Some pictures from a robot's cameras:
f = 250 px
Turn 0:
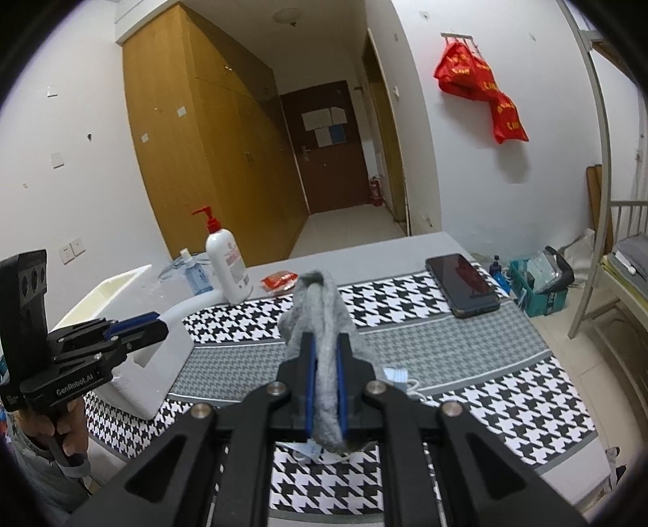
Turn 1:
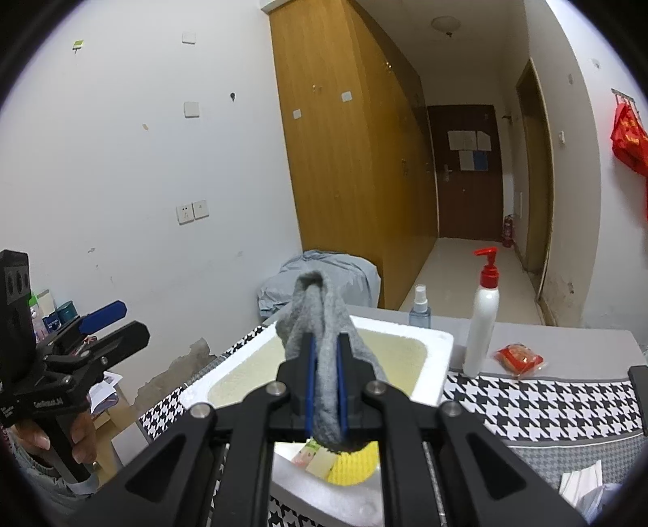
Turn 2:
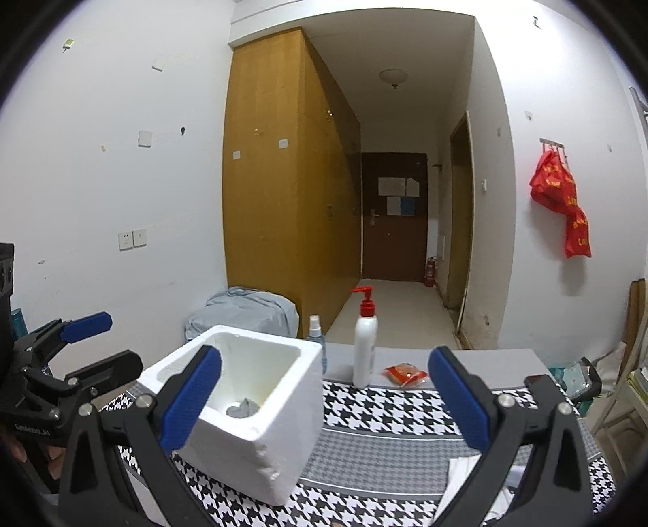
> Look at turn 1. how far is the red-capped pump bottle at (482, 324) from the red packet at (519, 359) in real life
Best guess: 121 millimeters.
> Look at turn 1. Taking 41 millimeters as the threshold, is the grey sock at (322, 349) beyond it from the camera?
yes
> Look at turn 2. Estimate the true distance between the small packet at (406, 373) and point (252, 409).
About 304 millimeters, straight-line.
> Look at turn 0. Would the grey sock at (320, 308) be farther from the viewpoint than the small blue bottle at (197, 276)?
no
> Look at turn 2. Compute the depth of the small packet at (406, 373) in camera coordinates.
Roughly 451 millimeters.
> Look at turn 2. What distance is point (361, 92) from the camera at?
Its depth is about 2374 millimeters.
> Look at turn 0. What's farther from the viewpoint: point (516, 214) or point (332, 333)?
Point (516, 214) is the farther one.
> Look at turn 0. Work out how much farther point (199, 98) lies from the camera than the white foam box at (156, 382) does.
By about 873 millimeters.
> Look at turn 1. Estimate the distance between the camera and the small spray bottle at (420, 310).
The small spray bottle at (420, 310) sits about 371 millimeters away.
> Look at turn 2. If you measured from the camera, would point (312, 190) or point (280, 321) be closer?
Pretty sure it's point (280, 321).
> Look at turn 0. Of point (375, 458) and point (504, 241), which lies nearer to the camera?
Point (375, 458) is nearer the lens.
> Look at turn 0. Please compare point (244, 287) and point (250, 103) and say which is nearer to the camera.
Point (244, 287), it seems.
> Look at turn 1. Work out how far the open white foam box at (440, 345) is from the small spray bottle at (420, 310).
Straight line: 190 millimeters.
